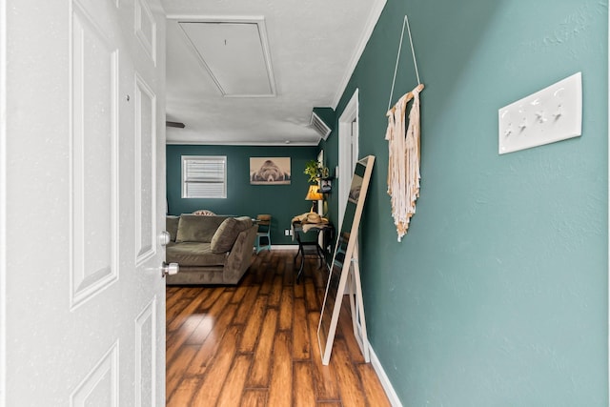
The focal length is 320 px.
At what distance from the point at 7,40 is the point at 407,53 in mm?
1500

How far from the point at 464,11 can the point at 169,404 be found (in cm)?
218

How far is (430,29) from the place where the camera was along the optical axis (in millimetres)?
1283

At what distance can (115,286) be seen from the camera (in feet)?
2.66

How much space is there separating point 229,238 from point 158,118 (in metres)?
2.93

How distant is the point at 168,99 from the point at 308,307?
9.77 ft

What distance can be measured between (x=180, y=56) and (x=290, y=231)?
4.85m

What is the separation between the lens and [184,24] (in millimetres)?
2215

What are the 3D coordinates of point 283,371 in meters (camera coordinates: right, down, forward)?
(-0.14, 1.06, 2.05)

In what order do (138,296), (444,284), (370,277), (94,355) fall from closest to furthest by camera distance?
1. (94,355)
2. (138,296)
3. (444,284)
4. (370,277)

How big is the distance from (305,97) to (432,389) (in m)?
3.29

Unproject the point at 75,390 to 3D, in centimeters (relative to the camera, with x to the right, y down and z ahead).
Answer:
(-45, 37, 64)

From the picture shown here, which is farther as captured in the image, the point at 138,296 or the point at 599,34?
the point at 138,296

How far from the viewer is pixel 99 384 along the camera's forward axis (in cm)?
74

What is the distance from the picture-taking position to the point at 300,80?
327 cm

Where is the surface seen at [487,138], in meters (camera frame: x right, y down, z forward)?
(0.52, -0.18, 0.92)

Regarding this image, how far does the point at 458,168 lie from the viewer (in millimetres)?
1073

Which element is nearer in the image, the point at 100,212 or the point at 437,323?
the point at 100,212

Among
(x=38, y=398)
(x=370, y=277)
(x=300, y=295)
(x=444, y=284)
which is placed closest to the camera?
(x=38, y=398)

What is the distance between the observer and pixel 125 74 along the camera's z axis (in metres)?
0.88

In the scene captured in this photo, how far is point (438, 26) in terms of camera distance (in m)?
1.21

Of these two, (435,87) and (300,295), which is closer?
(435,87)

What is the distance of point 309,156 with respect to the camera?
7164mm
